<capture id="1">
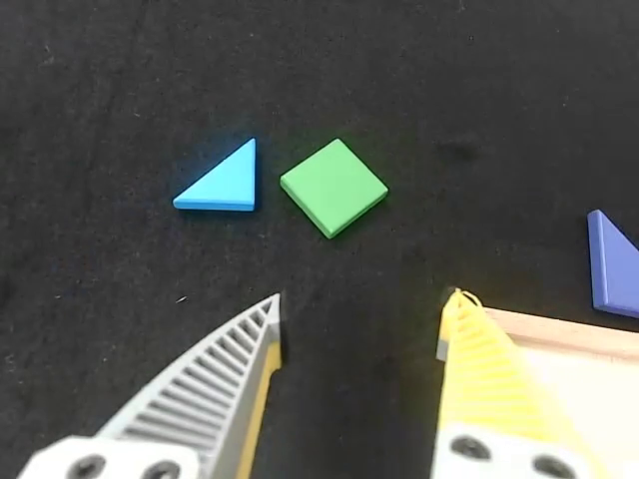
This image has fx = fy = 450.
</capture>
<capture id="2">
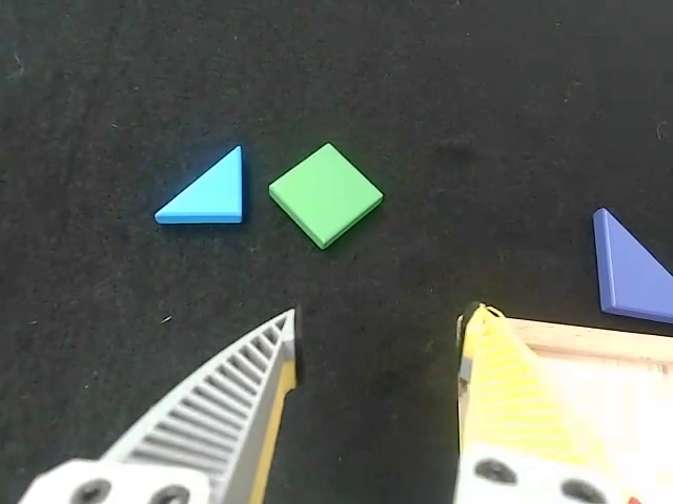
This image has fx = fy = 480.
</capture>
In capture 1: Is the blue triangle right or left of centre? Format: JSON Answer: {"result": "right"}
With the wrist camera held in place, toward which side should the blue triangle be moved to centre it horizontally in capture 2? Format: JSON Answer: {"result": "right"}
